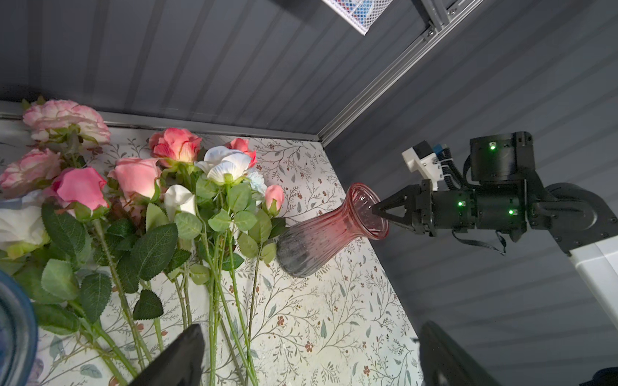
<question>Please tell me the depth of the spot at pixel column 517, row 308 as seen from the camera.</question>
<answer>The spot at pixel column 517, row 308 sits about 0.61 m away.</answer>
<question>How far off is the spot at pixel column 178, row 141 from whoever took this picture?</question>
<answer>0.38 m, roughly.</answer>
<question>For the log: distance between the spot at pixel column 71, row 136 and the spot at pixel column 180, row 237?</question>
<answer>Around 0.17 m.</answer>
<question>From where the camera stands, is the spot at pixel column 180, row 237 or the spot at pixel column 382, row 323 closer?</question>
<answer>The spot at pixel column 180, row 237 is closer.</answer>
